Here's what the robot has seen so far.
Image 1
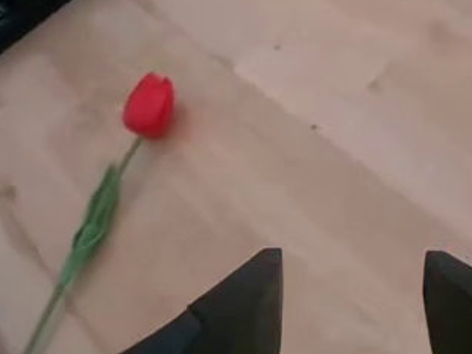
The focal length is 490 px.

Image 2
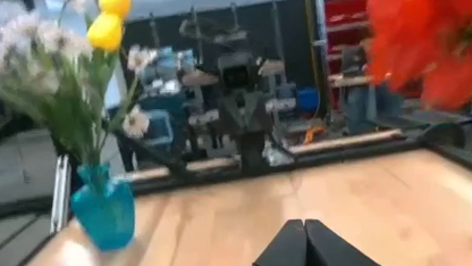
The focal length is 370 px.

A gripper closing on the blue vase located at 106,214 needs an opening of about 8.5 cm.
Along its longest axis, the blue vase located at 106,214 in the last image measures 13.0 cm.
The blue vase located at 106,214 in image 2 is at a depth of 51.9 cm.
